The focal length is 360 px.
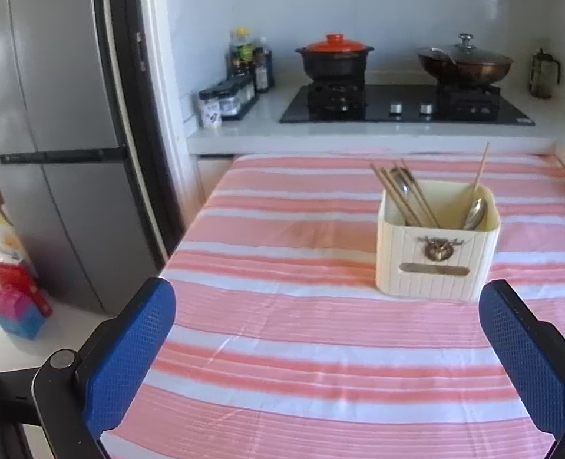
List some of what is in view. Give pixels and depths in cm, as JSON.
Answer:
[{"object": "wok", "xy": [464, 62], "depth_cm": 84.4}, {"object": "pink striped tablecloth", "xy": [329, 354], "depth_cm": 43.4}, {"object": "fridge", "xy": [40, 83], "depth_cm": 89.4}, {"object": "red-lidded pot", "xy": [334, 59], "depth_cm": 98.4}, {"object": "cream utensil holder", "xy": [438, 251], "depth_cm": 42.7}, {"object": "metal spoon", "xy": [476, 213], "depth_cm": 47.9}]

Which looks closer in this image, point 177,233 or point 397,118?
point 397,118

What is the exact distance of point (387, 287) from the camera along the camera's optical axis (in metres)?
0.494

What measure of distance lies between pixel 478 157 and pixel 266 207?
0.548 metres

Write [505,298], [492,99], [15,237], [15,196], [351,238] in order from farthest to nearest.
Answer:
[15,237], [15,196], [492,99], [351,238], [505,298]

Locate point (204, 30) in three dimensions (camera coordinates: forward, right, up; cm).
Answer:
(99.8, -26.2, 60.9)

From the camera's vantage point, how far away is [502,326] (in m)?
0.089

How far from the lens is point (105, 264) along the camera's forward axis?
1.281 metres

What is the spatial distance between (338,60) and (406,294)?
30.32 inches

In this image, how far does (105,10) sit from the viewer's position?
723 mm

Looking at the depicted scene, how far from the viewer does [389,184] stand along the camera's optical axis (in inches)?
20.05

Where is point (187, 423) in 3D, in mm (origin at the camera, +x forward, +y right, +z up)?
(368, -114, -225)

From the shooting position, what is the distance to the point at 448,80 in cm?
93.6

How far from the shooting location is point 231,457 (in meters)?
0.331

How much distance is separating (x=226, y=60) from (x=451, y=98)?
79.5 cm

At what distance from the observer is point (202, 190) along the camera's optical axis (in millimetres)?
1062

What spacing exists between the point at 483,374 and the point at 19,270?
69.25 inches

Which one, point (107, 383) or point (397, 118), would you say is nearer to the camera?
point (107, 383)
